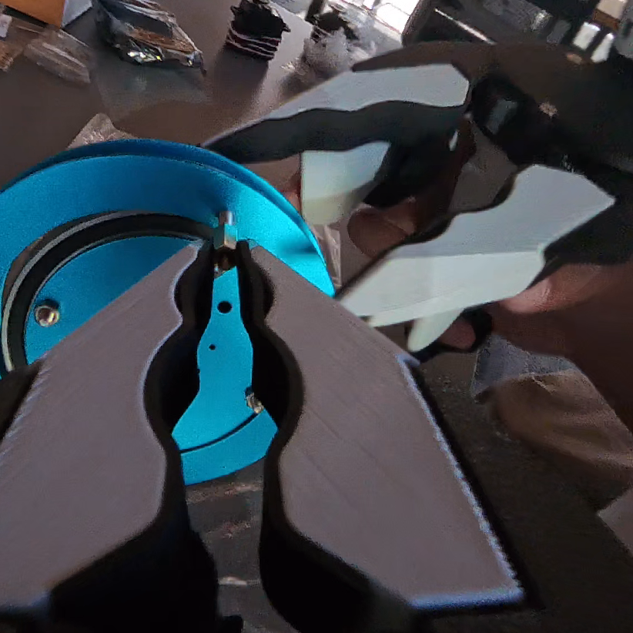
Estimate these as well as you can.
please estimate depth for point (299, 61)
Roughly 22.9 in.
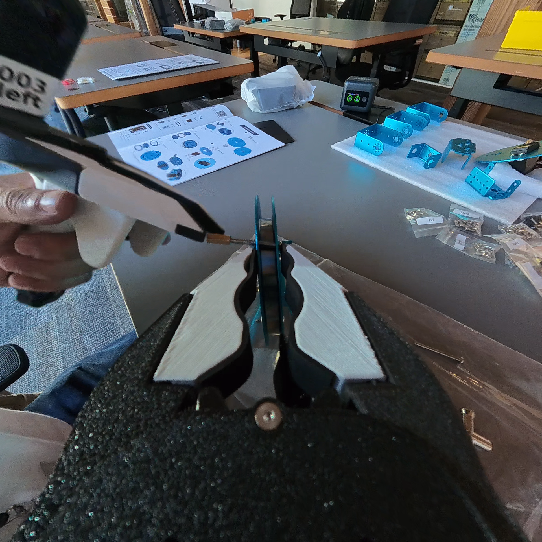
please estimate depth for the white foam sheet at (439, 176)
Roughly 14.7 in.
